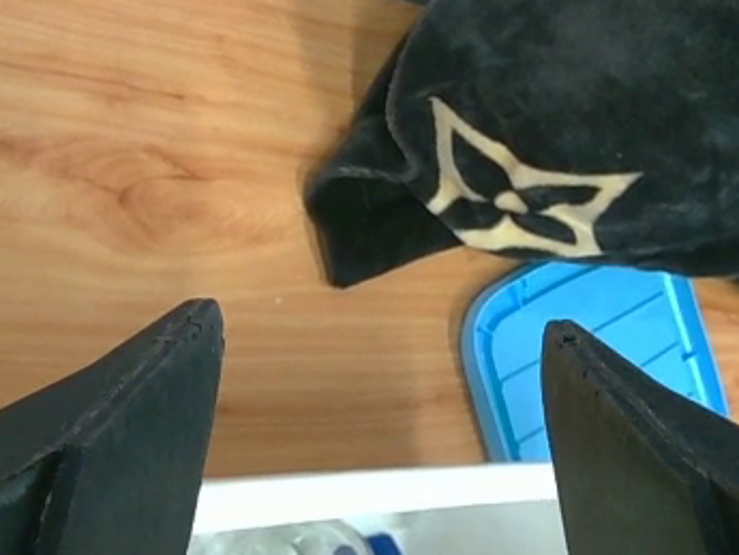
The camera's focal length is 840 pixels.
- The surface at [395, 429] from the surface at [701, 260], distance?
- roughly 21.3cm
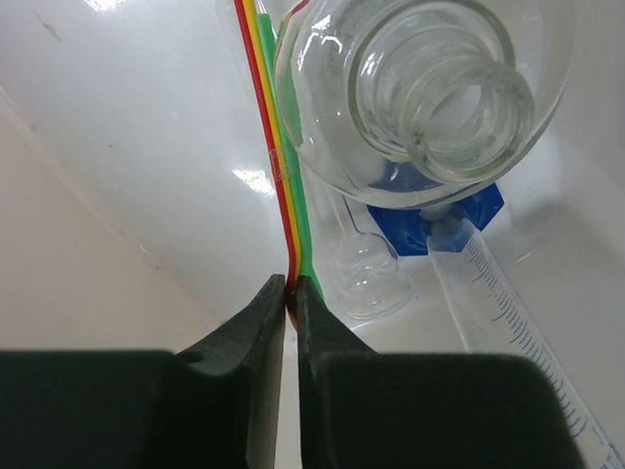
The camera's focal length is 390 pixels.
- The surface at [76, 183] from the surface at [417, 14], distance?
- roughly 16.0cm
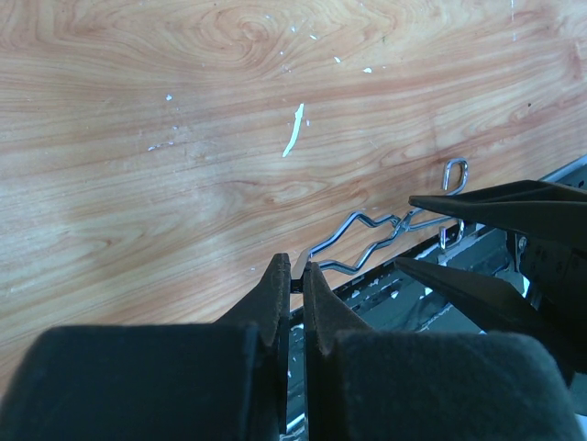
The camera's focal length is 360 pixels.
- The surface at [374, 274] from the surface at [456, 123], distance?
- roughly 14.5cm
